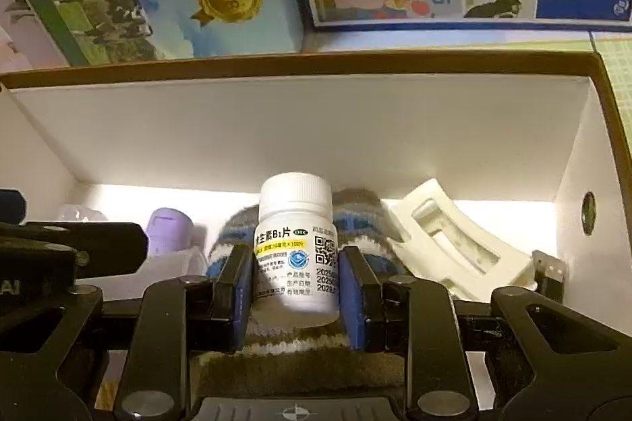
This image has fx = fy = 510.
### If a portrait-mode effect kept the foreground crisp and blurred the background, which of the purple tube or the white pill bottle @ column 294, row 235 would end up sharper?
the white pill bottle

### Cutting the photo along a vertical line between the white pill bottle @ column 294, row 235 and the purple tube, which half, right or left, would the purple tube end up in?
left

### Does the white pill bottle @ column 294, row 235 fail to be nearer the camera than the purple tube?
no

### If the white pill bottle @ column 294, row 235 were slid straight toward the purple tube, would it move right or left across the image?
left

